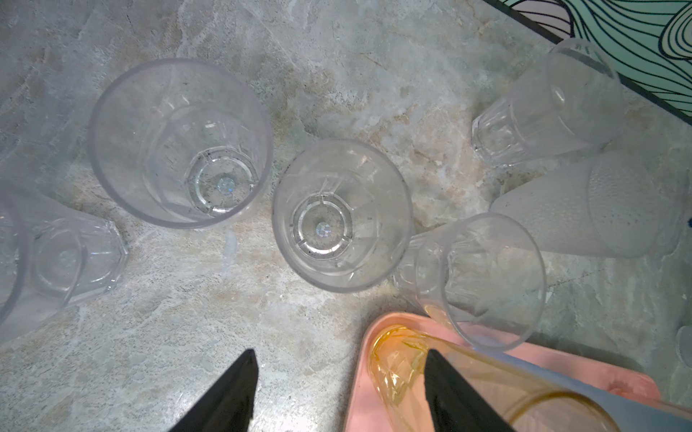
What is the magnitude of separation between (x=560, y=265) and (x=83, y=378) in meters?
0.465

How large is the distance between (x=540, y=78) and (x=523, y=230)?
0.417 feet

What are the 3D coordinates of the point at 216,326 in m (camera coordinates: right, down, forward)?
(-0.102, 0.081, 0.197)

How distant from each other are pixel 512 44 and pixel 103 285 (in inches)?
18.66

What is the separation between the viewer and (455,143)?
0.885ft

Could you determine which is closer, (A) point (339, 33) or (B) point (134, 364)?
(B) point (134, 364)

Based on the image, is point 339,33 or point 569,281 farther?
point 569,281

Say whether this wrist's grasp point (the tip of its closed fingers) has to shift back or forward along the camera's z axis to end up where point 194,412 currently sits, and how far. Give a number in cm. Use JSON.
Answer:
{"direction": "back", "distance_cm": 3.1}

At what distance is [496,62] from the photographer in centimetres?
29.4

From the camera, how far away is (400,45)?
0.264m

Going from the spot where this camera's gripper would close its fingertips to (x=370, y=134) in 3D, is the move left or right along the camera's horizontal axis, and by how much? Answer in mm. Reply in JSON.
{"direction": "right", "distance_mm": 30}

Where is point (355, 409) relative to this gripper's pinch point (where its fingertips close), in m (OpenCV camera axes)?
(0.013, 0.107, 0.119)

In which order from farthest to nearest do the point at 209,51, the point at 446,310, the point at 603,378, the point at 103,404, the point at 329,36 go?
the point at 603,378 > the point at 329,36 > the point at 209,51 > the point at 103,404 > the point at 446,310

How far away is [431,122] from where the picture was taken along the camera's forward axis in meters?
0.265

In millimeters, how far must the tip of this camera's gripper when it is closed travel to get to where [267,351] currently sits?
136

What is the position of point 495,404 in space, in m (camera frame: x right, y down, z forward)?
(0.065, 0.073, 0.102)

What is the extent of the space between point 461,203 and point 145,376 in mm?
318

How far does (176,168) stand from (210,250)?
0.218ft

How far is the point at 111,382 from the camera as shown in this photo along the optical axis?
17.8 centimetres

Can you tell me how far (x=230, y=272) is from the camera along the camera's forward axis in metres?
0.204

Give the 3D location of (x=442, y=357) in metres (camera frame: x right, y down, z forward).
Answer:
(0.036, 0.046, 0.087)

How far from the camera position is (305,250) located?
0.217 metres

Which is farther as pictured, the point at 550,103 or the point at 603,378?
the point at 603,378

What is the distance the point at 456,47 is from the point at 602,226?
0.225 m

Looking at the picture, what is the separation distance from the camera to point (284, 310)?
0.692 ft

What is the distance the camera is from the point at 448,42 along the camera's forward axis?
11.03 inches

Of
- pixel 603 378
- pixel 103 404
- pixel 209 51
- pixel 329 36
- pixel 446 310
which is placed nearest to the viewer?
pixel 446 310
